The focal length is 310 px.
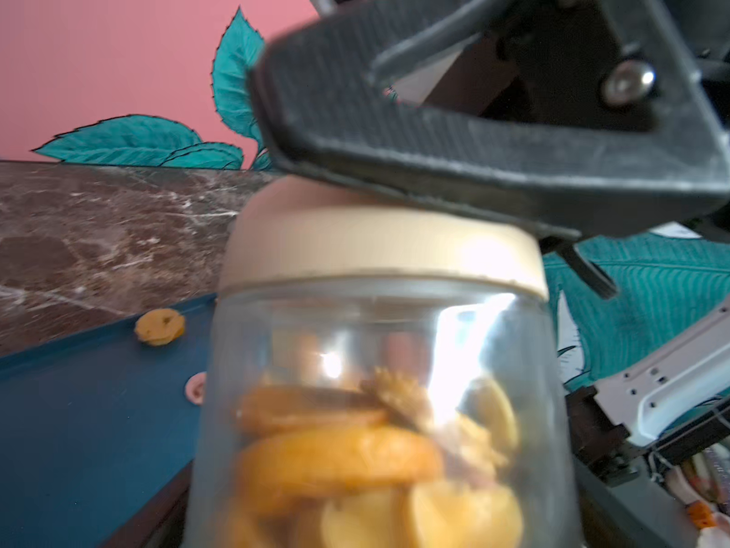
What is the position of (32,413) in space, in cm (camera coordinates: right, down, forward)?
(-25.1, 9.9, 25.0)

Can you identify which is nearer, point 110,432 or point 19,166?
point 110,432

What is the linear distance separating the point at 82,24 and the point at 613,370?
1.043 meters

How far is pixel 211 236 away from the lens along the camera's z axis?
1.625ft

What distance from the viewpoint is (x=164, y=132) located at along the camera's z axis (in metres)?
0.574

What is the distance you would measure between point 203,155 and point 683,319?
0.983 m

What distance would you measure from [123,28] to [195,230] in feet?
0.931

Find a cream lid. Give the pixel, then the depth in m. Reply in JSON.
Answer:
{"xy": [377, 252], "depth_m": 0.048}

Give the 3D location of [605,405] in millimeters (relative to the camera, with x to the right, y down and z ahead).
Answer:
(271, 139, 334)

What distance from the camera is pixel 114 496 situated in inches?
9.28

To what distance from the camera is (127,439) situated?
0.263m

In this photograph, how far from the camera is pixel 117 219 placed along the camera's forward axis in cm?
43.4

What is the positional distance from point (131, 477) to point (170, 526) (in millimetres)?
250

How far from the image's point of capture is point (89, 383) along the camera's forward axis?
28.0 cm

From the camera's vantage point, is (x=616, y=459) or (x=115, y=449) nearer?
(x=115, y=449)

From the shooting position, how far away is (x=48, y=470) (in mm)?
231

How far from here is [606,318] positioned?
1.963 feet

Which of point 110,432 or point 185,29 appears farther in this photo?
point 185,29
